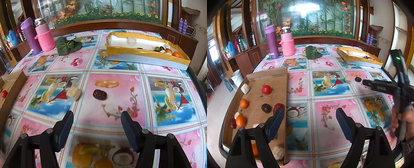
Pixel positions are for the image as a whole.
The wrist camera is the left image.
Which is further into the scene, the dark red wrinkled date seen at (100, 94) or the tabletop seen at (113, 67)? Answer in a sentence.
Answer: That's the tabletop.
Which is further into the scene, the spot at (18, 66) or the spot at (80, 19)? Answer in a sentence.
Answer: That's the spot at (80, 19).
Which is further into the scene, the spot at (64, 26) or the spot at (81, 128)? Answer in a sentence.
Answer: That's the spot at (64, 26).
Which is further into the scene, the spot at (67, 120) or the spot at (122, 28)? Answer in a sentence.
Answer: That's the spot at (122, 28).
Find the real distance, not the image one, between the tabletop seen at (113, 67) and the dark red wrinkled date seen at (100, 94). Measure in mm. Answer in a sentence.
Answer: It's about 105 millimeters.
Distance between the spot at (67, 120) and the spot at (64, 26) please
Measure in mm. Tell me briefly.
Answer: 1378 millimeters
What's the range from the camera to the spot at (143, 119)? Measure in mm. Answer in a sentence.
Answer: The depth is 151 millimeters.
